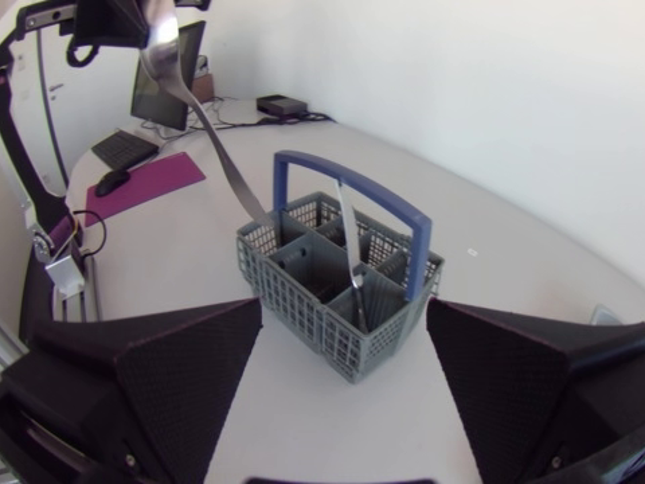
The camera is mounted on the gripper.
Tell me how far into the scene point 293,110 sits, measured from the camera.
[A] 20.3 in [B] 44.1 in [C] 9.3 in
[B] 44.1 in
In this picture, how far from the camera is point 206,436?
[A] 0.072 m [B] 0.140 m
[A] 0.072 m
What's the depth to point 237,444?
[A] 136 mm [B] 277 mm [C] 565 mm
[B] 277 mm
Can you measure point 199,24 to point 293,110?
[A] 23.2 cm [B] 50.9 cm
[B] 50.9 cm
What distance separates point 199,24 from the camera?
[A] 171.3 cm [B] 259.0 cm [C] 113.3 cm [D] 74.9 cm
[D] 74.9 cm
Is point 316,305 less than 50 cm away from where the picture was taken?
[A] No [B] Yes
[B] Yes
